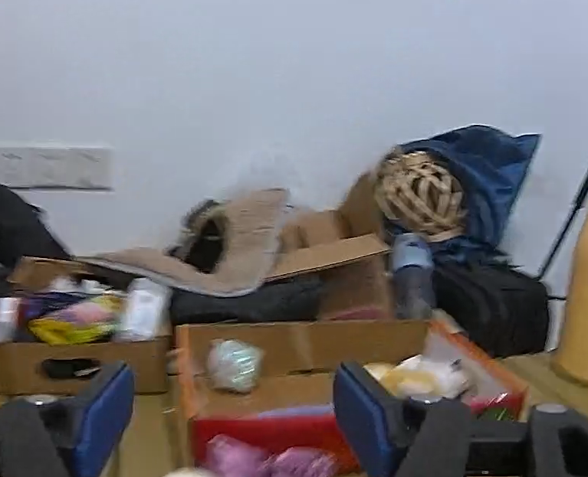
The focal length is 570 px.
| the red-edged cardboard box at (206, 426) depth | 44.2 centimeters |
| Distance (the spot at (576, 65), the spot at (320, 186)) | 82.2 centimeters |
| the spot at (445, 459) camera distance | 8.3 centimeters |
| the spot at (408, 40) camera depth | 124.7 centimeters |
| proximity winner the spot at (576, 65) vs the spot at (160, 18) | the spot at (160, 18) |
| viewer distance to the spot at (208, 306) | 73.8 centimeters |
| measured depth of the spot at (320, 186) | 125.4 centimeters |
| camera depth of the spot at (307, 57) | 119.1 centimeters |
